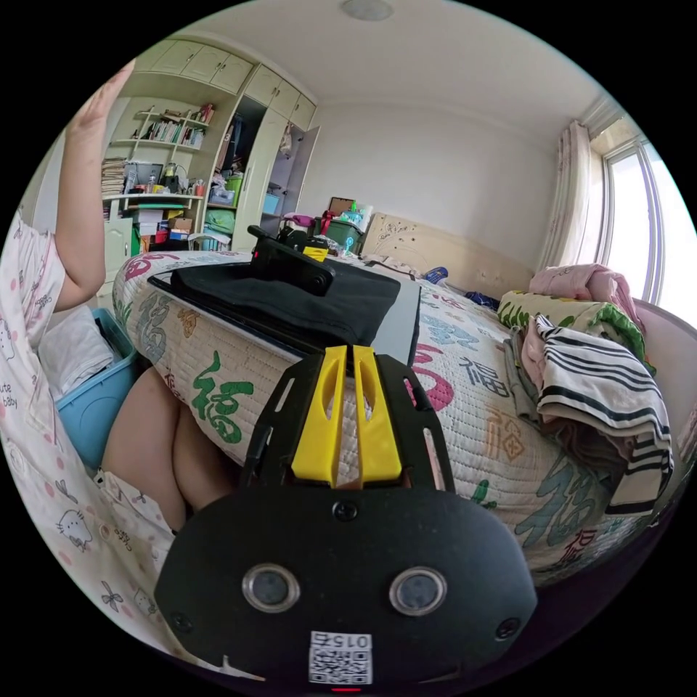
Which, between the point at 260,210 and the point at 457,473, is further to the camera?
the point at 260,210

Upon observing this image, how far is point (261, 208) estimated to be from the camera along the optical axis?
4381 millimetres

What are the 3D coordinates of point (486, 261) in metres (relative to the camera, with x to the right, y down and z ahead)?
(3.265, -2.211, 3.940)

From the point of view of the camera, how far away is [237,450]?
0.479 metres

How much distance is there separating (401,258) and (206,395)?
5.090m

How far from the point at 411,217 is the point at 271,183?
4.002 meters

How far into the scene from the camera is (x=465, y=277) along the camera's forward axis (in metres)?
4.233

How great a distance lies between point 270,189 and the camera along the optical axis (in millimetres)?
4498

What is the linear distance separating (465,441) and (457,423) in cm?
4.2

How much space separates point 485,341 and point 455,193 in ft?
16.295

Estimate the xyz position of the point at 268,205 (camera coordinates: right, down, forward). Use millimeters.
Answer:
(-2283, -4241, 4656)

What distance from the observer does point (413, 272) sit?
4185 millimetres

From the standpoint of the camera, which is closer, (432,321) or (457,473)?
(457,473)

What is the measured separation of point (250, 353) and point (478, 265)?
531.6 centimetres

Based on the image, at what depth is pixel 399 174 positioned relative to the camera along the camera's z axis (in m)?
3.878

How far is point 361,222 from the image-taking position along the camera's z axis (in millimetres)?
4533

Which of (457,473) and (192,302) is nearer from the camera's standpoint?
(457,473)

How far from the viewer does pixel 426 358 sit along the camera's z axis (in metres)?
0.577

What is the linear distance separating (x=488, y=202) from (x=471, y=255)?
4.824ft

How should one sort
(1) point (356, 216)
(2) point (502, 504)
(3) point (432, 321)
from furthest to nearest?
(1) point (356, 216)
(3) point (432, 321)
(2) point (502, 504)

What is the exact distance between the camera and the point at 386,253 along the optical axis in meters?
4.689

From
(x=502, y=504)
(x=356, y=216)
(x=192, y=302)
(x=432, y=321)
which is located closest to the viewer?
(x=502, y=504)

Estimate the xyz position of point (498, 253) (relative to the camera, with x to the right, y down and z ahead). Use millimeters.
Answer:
(3539, -2398, 3760)
